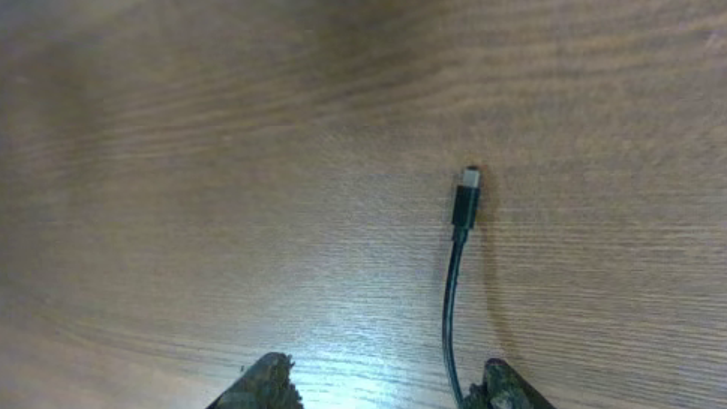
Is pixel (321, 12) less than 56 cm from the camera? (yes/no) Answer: Yes.
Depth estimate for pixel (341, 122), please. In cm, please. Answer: Roughly 25.3 cm from the viewpoint.
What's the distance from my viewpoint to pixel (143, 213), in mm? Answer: Pixel (143, 213) sits about 382 mm away.
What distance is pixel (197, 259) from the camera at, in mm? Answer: Pixel (197, 259) sits about 352 mm away.
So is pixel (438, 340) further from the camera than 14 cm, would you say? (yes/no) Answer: Yes.
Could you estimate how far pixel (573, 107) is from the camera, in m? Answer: Roughly 0.185 m from the viewpoint.
